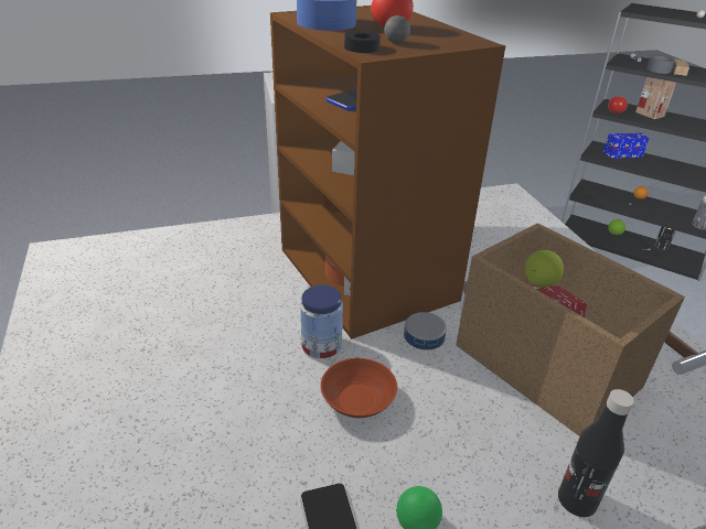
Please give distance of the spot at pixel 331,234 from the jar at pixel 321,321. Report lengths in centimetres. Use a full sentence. Measured point to point, the spot at pixel 331,234 and the jar at pixel 321,321 are 23.6 cm apart.
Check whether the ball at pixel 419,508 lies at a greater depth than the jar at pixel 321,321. No
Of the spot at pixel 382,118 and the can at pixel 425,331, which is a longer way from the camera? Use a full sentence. Comparing how far the spot at pixel 382,118 and the can at pixel 425,331 are from the camera, the farther is the can at pixel 425,331.
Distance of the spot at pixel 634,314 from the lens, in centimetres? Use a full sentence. The distance from the camera to the spot at pixel 634,314 is 103.2 cm.
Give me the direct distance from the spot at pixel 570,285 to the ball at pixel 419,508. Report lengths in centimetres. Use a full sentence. distance from the spot at pixel 570,285 to the ball at pixel 419,508 is roughly 55.2 cm
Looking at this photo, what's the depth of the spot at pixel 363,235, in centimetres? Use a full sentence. The depth of the spot at pixel 363,235 is 103.8 cm.
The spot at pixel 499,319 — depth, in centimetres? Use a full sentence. The distance between the lens and the spot at pixel 499,319 is 104.1 cm.
